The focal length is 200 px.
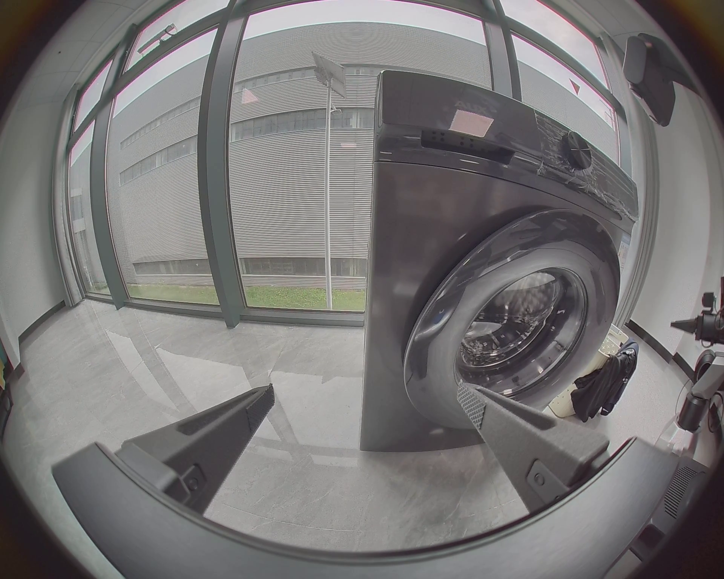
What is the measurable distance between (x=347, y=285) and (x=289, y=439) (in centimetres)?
77.0

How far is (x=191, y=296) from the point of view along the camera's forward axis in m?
1.12

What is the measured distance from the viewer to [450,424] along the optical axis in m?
0.35

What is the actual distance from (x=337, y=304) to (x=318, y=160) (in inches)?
30.02

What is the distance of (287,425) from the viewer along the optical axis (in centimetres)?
56.1

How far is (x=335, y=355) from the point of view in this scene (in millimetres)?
894

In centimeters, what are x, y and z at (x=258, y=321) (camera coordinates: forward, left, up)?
(110.5, 62.2, -19.9)

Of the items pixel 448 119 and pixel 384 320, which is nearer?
pixel 448 119

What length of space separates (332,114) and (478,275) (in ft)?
3.22

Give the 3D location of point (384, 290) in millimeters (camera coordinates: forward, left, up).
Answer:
(264, -31, -3)

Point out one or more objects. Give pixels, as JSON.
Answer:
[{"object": "door", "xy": [520, 332]}]

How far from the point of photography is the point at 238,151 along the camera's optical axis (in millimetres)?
782

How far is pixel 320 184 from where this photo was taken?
862 mm

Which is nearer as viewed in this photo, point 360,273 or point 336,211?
point 336,211

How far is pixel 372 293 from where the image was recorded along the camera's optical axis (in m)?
0.27

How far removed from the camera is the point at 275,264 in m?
1.04

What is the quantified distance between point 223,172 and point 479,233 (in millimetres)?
1180

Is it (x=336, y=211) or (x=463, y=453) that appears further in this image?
(x=336, y=211)
